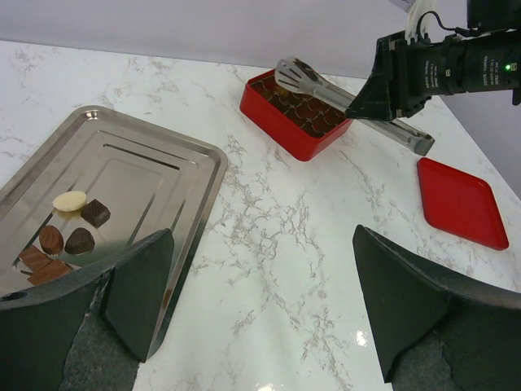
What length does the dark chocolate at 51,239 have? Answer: 0.04 m
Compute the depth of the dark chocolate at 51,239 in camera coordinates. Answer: 0.38 m
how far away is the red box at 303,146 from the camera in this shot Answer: 0.58 m
